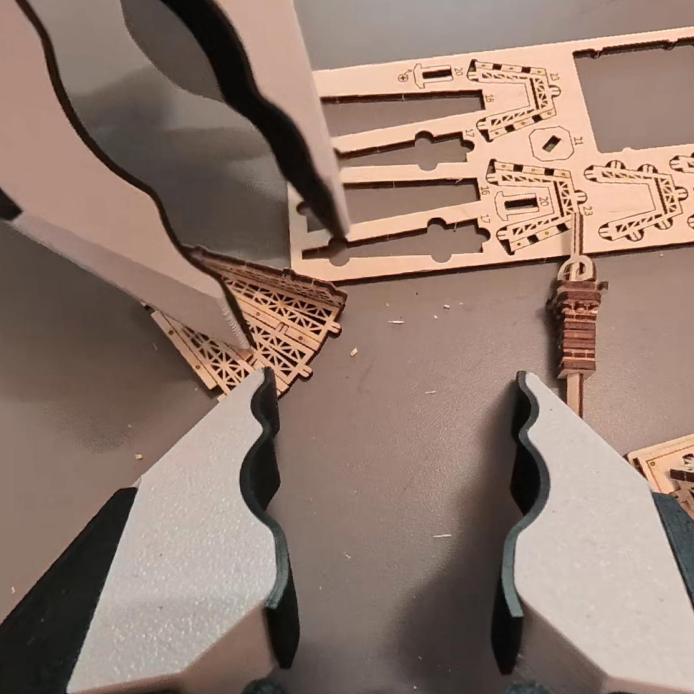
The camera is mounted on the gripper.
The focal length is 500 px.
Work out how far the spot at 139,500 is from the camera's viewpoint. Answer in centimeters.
about 8.8 cm
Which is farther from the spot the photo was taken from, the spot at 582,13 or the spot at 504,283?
the spot at 582,13
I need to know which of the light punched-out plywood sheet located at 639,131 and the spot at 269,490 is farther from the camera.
the light punched-out plywood sheet located at 639,131
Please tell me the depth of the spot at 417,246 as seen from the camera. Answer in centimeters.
about 17.5 cm
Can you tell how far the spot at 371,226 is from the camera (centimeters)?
about 17.7 cm
